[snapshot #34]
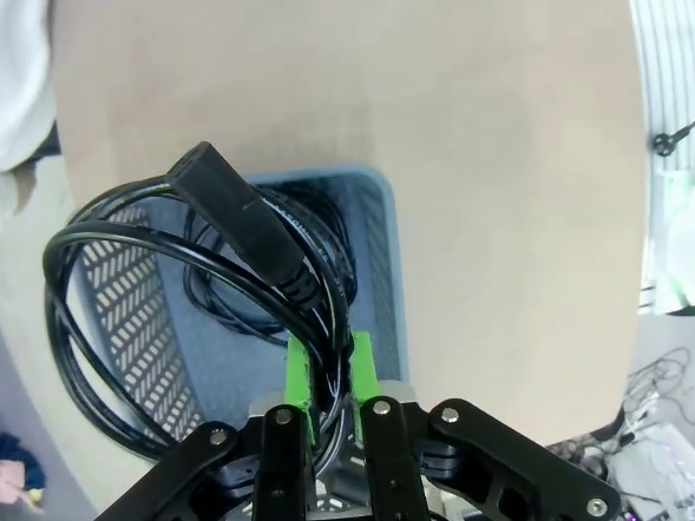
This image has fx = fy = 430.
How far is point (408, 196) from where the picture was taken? 38.0 cm
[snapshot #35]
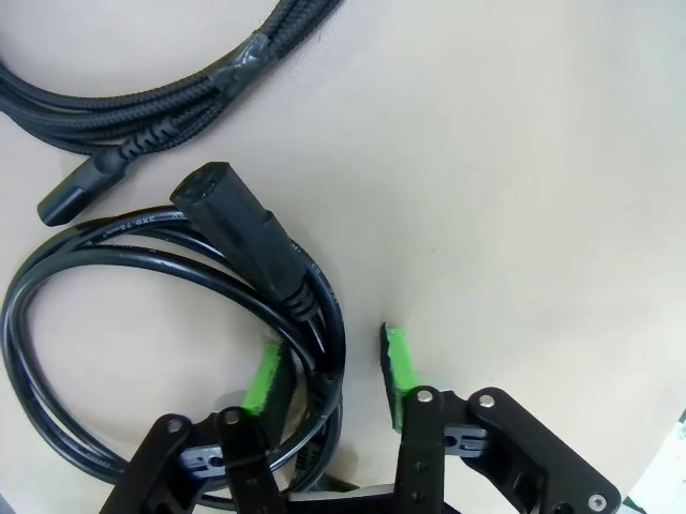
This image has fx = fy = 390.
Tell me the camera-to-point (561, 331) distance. 17.1 cm
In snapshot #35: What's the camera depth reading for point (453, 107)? 12.5 cm
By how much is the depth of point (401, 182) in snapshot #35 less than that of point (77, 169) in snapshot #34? 22.4 cm
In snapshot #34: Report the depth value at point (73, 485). 172.8 cm
